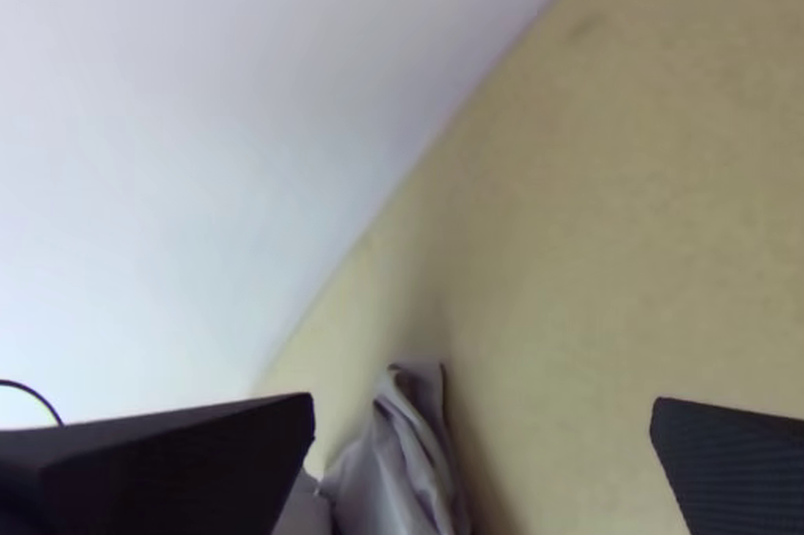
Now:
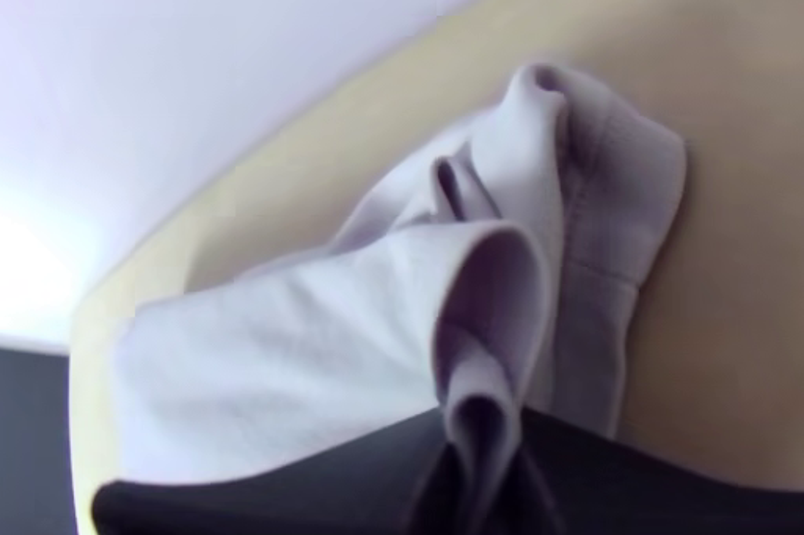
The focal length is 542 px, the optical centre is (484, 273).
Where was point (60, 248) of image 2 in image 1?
[248, 334]
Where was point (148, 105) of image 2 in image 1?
[323, 194]
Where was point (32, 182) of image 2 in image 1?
[236, 273]
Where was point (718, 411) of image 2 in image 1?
[596, 180]
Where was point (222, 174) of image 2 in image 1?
[377, 223]
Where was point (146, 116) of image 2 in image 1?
[322, 202]
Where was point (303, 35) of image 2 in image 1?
[407, 130]
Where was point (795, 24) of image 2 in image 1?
[583, 48]
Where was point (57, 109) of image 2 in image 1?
[263, 209]
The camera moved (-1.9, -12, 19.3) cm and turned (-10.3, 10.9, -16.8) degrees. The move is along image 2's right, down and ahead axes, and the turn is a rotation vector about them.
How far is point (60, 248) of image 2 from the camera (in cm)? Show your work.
Match in image 1: (248, 334)
Lens distortion: too large to triangulate
Estimated depth ~ 40.2 cm
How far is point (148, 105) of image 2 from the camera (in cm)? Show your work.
Match in image 1: (323, 194)
Lens distortion: too large to triangulate
Estimated depth ~ 23.5 cm
